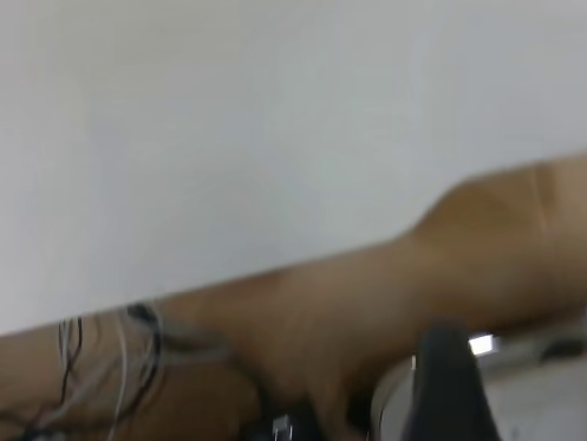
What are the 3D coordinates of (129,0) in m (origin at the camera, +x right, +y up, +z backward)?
(-0.100, 0.135, -0.448)

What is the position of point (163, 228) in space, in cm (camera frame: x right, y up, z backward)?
(-7.8, -0.5, -44.1)

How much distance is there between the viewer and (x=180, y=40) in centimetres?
44.8

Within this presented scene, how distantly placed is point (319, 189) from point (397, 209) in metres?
0.050

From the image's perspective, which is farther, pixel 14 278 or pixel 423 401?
pixel 14 278

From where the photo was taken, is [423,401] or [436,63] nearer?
[423,401]

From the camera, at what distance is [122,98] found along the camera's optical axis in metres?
0.444

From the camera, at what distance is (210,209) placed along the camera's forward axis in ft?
1.451

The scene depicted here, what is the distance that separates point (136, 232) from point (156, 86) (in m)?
0.090

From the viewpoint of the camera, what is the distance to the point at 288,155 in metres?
0.446

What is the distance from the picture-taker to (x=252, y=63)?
44.8 cm

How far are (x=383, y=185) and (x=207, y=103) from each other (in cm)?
12.0

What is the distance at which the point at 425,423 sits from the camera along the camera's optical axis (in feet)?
0.319

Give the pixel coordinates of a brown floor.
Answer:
(553, 221)

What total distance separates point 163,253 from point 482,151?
20.7cm

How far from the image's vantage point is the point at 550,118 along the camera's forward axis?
453mm

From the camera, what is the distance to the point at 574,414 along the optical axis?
0.600 metres
